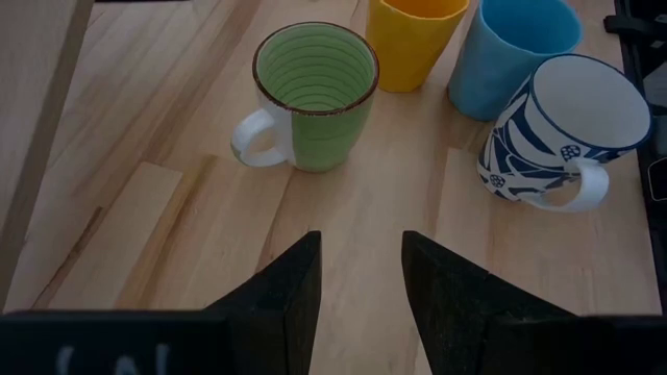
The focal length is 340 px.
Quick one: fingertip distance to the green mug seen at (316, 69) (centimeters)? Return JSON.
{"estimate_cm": 20.0}

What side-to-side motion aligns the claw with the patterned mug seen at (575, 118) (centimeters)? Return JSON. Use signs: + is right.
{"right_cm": 17.7}

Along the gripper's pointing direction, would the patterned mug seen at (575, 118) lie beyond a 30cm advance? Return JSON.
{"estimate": false}

